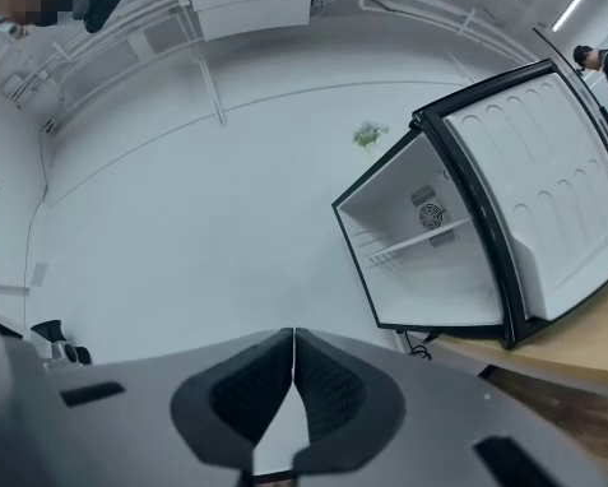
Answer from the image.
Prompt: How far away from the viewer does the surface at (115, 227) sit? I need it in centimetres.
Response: About 83.0 centimetres from the camera.

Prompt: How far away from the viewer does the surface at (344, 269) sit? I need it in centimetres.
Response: About 88.1 centimetres from the camera.

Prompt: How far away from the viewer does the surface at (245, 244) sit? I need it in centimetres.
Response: About 87.5 centimetres from the camera.

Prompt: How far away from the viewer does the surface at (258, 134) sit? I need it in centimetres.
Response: About 99.2 centimetres from the camera.

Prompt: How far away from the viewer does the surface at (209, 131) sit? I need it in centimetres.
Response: About 97.5 centimetres from the camera.

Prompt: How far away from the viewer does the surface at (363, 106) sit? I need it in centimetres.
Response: About 109.1 centimetres from the camera.

